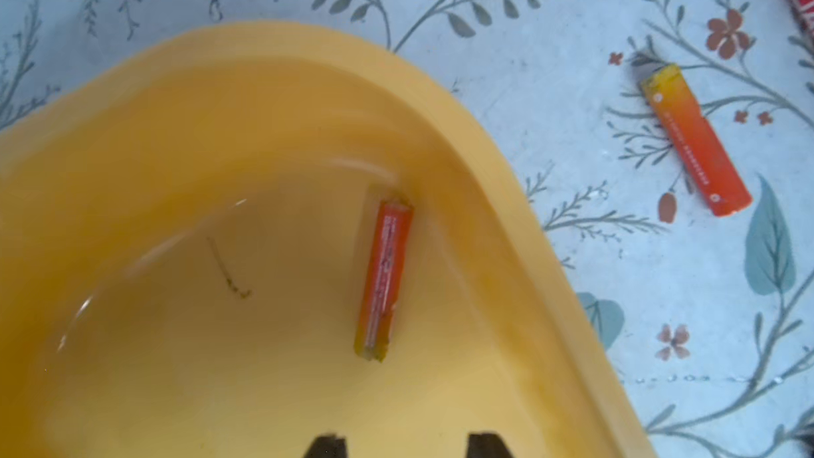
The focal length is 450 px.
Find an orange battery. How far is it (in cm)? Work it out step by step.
Location: (676, 108)
Edges: (656, 72), (735, 212)
Apparent span = √((735 - 656)² + (212 - 72)²) = 161 px
Real span ≈ 4.4 cm
Distance from the camera = focal length · real span / apparent span = 450 · 4.4 / 161 = 12.3 cm
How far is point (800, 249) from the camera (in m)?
0.130
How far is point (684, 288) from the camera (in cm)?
13.3
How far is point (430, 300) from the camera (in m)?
0.136
